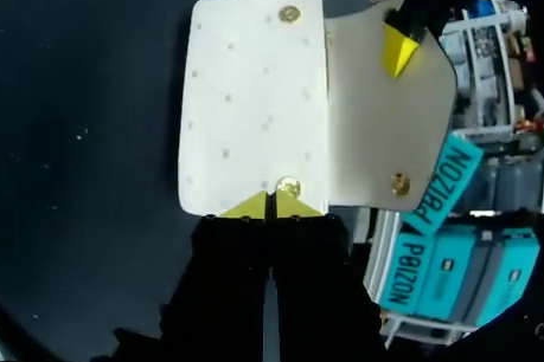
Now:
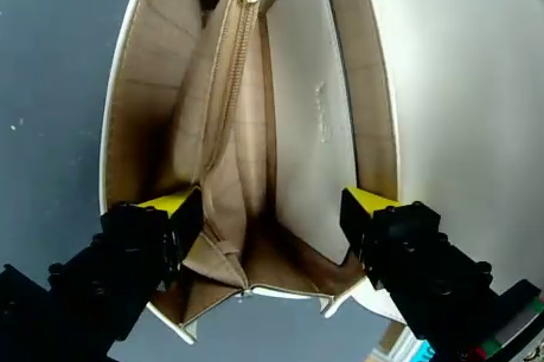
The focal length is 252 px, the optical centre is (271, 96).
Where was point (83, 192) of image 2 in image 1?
[146, 171]
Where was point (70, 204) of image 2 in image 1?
[137, 182]
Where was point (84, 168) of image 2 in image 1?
[145, 153]
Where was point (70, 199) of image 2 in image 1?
[136, 179]
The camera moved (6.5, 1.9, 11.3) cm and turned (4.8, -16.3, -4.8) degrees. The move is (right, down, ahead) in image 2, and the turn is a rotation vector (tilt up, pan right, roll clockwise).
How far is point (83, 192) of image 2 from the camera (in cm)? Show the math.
Match in image 1: (146, 171)
Lens distortion: too large to triangulate
Depth ≈ 12.9 cm
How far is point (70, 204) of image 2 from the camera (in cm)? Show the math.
Match in image 1: (137, 182)
Lens distortion: too large to triangulate
Depth ≈ 12.2 cm
